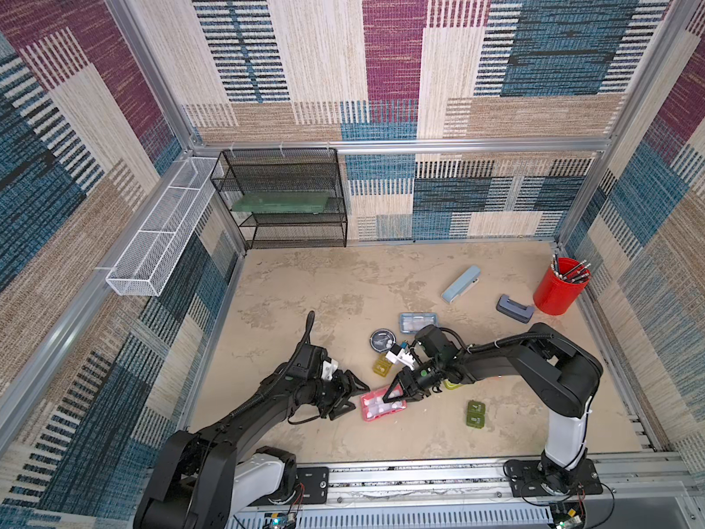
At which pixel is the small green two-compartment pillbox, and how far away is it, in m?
(475, 418), 0.819 m
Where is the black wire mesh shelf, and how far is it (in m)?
(279, 195), 1.087 m
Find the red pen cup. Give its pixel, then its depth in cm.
(565, 282), 91.7 cm
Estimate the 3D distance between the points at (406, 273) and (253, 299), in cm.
51.6
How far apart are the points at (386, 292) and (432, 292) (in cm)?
14.9
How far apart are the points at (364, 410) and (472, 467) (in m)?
0.287
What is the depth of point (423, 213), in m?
1.188
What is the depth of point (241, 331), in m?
1.020
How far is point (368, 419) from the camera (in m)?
0.836
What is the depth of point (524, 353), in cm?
53.0
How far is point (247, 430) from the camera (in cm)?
49.4
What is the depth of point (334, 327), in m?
1.015
